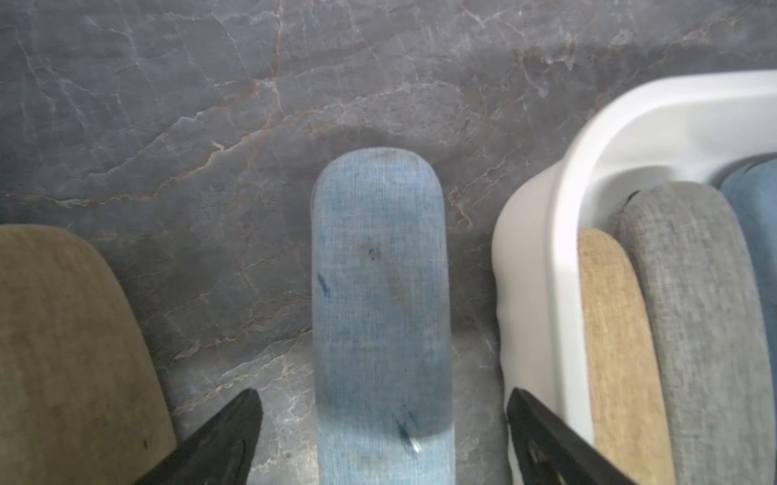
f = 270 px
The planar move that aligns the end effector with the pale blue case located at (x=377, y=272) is 0.3 cm left and 2.9 cm up.
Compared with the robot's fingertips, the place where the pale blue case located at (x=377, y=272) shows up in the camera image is higher.
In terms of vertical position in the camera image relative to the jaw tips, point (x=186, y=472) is further down.
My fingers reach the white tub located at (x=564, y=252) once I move 5.2 cm right, 5.1 cm up and 0.7 cm forward.
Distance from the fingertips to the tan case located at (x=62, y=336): 10.6 cm.
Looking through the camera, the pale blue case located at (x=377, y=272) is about 11.0 cm away.
